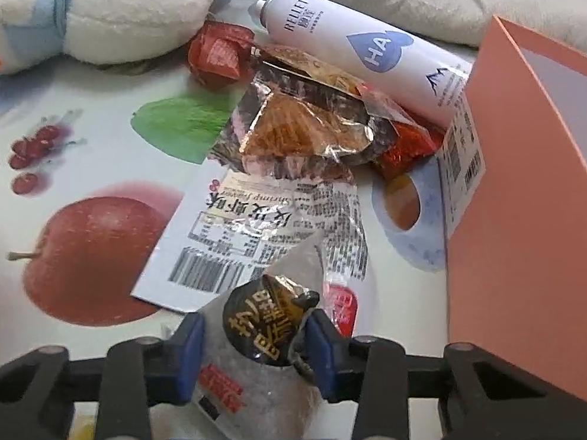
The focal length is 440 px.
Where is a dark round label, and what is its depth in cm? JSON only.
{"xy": [266, 324], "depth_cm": 13.8}
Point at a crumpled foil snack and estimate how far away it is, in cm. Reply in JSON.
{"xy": [298, 128], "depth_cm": 26.6}
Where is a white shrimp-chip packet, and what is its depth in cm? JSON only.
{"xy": [245, 229], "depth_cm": 24.0}
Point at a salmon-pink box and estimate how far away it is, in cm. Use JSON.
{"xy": [535, 229], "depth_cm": 14.0}
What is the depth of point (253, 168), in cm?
26.6
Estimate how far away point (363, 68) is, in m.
0.330
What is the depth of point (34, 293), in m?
0.196
